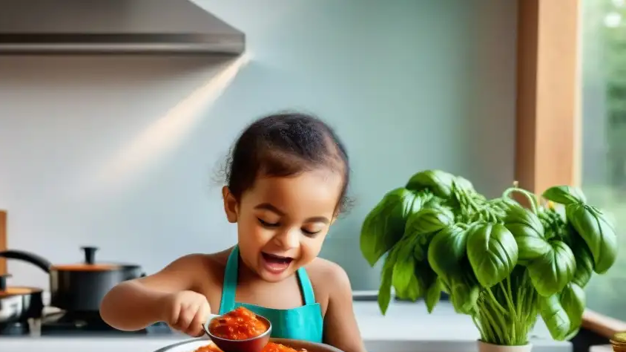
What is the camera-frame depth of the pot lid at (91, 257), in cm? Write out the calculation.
Edges: (50, 267), (141, 267)
Real size parallel to the image plane ≈ 26.3 cm
Size in pixels = 141 - 50 = 91 px
Focal length ≈ 770 px
Distance from the camera = focal length · real size / size in pixels = 770 · 26.3 / 91 = 222.5 cm
